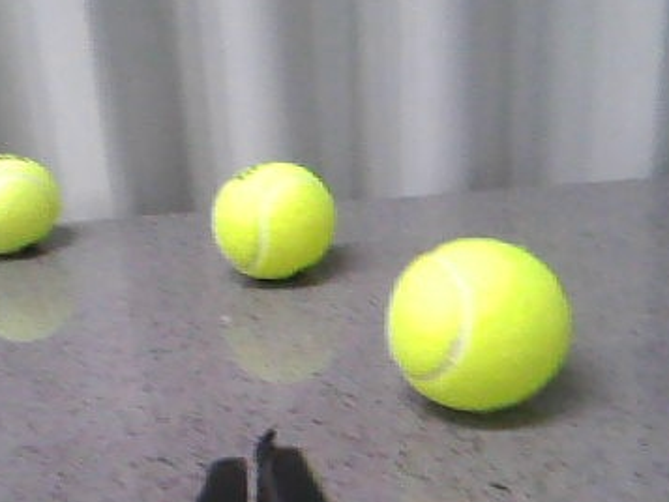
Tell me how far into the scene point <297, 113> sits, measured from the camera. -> approximately 66.2 cm
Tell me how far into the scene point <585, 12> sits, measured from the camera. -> approximately 63.5 cm
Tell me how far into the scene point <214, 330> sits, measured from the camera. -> approximately 45.0 cm
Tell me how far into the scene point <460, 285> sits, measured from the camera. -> approximately 33.2 cm
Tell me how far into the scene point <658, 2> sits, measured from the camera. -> approximately 62.2 cm
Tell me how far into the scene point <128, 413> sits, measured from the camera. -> approximately 37.7 cm
